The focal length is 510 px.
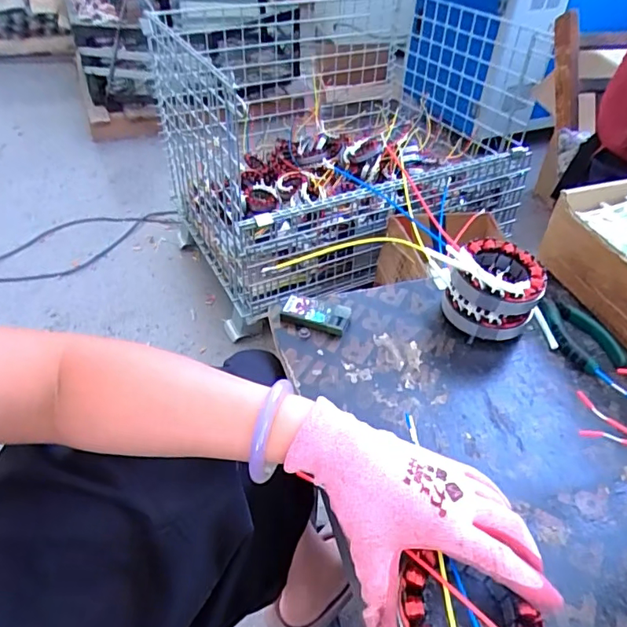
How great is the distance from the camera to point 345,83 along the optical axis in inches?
68.17

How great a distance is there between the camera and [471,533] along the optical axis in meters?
0.304

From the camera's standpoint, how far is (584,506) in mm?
391

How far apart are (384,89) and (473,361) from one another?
1.450 meters

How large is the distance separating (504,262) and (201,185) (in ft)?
3.237

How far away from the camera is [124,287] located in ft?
4.939

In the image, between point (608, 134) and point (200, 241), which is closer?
point (608, 134)

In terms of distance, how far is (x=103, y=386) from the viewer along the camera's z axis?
0.339 meters

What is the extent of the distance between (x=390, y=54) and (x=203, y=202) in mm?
784

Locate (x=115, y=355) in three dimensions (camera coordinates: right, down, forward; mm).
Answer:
(-137, 29, 353)

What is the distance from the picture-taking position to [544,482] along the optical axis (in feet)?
1.323

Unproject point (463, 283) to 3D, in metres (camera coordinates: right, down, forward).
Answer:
(0.143, -0.029, 0.486)

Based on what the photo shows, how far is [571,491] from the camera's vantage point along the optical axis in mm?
398

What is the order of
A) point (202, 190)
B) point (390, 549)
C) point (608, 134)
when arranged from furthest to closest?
point (202, 190) > point (608, 134) > point (390, 549)

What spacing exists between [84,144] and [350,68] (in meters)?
1.229

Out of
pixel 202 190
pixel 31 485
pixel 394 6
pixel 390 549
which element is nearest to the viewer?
pixel 390 549

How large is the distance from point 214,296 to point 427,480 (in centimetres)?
112.3

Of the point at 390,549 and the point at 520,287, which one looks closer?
the point at 390,549

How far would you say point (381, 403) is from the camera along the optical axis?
0.453 metres

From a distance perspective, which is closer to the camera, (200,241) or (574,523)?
(574,523)

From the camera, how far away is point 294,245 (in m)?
1.115

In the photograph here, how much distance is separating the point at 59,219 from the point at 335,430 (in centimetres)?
169.5

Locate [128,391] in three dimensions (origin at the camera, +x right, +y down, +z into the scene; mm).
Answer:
(-123, 52, 340)
